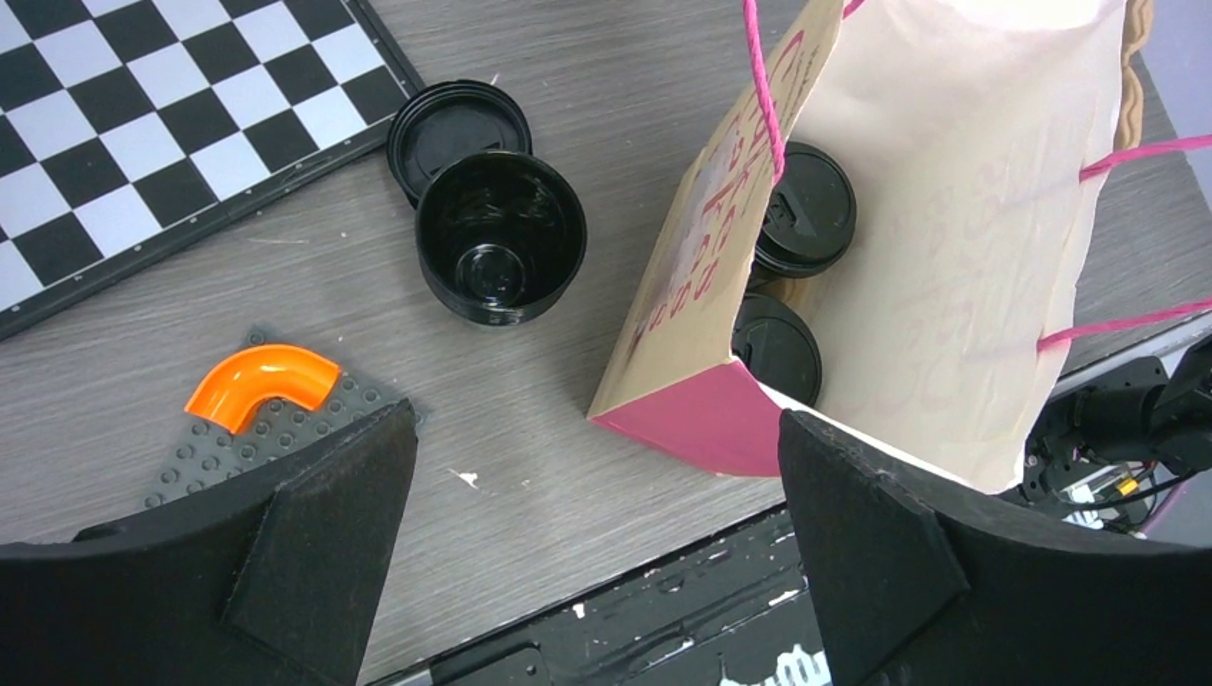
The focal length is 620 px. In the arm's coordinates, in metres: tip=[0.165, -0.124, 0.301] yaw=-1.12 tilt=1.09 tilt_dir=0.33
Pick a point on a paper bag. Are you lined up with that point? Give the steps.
Paper bag: at (952, 93)
Going straight down, the gripper lands at: (502, 454)
Gap right in the image ≈ 0.206 m
Gap up in the image ≈ 0.178 m
Image right, in the arm's axes = (cos(yaw), sin(yaw)) = (cos(-1.12), sin(-1.12)) = (0.436, -0.900)
Image up, in the arm's axes = (-sin(yaw), cos(yaw)) = (0.900, 0.436)
Move = gap right · image right + gap up · image up = 0.206 · (0.436, -0.900) + 0.178 · (0.900, 0.436) = (0.250, -0.108) m
Target = tip + move = (0.165, -0.124) + (0.250, -0.108) = (0.415, -0.232) m
Distance to move = √(0.250² + (-0.108)²) = 0.272 m
Lined up (within 0.02 m)? 0.272 ≥ 0.02, so no
